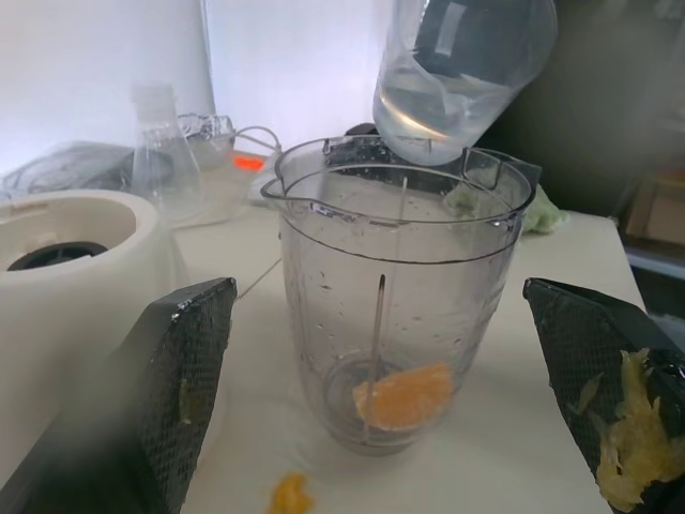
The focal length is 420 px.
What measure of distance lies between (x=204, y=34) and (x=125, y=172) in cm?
59.9

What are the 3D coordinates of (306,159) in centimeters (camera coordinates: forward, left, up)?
(23.2, 1.7, 5.5)

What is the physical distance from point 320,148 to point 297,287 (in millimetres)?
84

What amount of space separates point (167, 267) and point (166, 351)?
174 millimetres

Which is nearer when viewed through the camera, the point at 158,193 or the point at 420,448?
the point at 420,448

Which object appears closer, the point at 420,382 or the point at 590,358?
the point at 590,358

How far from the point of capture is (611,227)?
2.106 feet

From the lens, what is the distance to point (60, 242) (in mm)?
236

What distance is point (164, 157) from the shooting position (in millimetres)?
546

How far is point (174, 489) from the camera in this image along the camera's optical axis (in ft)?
0.211

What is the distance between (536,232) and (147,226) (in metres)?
0.527

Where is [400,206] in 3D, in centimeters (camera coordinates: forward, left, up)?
(26.7, -3.9, 3.3)

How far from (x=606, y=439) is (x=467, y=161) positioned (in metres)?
0.194

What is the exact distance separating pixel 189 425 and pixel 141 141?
531mm

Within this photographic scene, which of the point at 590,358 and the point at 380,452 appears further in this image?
the point at 380,452

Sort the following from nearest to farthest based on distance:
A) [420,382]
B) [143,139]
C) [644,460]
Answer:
[644,460] → [420,382] → [143,139]

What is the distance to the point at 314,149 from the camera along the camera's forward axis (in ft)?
0.777

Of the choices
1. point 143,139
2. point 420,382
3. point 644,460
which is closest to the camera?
point 644,460

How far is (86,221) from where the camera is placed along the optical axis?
24.0 cm

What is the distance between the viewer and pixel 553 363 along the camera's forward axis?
0.088m

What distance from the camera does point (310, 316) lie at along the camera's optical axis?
0.207m

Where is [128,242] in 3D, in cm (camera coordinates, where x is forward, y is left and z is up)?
(20.5, 10.1, 0.8)

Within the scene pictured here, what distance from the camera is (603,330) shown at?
0.070 meters
